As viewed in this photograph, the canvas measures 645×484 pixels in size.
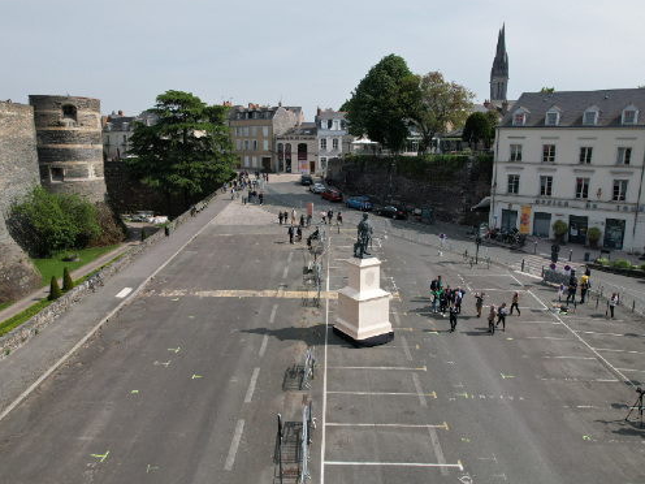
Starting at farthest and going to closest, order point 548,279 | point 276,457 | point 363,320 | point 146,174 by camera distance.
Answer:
point 146,174, point 548,279, point 363,320, point 276,457

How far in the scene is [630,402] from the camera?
14.9 m

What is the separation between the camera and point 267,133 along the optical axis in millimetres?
80159

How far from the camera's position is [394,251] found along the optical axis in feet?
109

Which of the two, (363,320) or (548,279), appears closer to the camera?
(363,320)

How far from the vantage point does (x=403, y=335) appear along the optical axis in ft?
64.4

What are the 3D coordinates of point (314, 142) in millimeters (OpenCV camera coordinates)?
(-1397, -16634, 77616)

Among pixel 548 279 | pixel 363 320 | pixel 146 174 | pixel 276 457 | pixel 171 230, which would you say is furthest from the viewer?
pixel 146 174

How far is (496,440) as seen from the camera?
12.8 metres

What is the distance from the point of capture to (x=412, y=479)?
447 inches

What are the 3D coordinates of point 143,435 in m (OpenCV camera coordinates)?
(-4.93, 5.33, 12.82)

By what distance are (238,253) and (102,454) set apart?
65.4ft

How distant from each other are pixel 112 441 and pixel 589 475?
12.4 meters

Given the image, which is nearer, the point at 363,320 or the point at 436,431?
the point at 436,431

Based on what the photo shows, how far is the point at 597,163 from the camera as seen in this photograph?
37222mm

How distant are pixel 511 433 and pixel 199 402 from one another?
30.6 feet

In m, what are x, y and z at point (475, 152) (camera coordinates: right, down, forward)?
(15.57, -9.07, 47.06)

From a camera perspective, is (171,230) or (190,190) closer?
(171,230)

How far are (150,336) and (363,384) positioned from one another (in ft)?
30.1

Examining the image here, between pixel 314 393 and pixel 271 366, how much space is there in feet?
7.62

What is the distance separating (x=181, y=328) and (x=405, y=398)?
33.3 ft

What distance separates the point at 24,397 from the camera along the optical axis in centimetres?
1456

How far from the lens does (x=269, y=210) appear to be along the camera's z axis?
45205 mm
